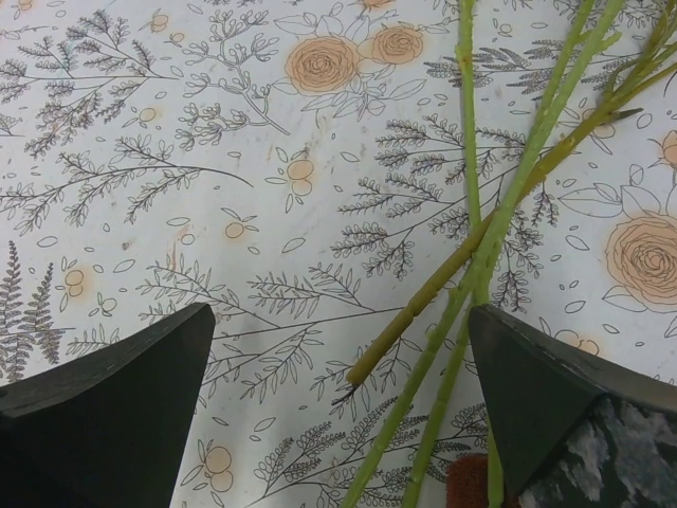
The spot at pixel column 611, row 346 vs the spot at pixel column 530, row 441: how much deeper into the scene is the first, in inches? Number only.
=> 2.7
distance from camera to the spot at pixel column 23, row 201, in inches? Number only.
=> 9.2
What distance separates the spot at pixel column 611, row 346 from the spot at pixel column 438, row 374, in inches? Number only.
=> 2.6
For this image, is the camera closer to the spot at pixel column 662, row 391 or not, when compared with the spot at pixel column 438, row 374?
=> Yes
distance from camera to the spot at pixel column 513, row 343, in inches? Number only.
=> 4.4
